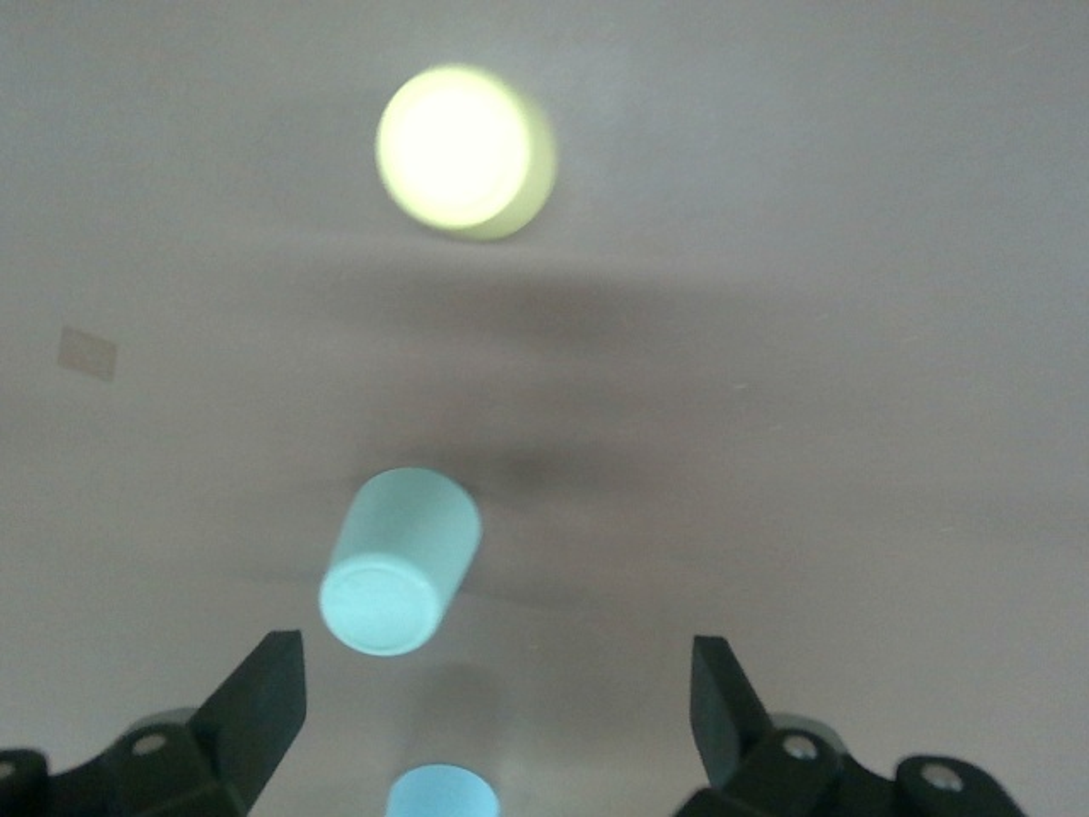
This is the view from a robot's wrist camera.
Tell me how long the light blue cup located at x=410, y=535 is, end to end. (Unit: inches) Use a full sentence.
The estimated length of the light blue cup located at x=410, y=535 is 3.8 inches.
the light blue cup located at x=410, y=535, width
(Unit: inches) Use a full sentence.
From the image, the width of the light blue cup located at x=410, y=535 is estimated at 2.5 inches.
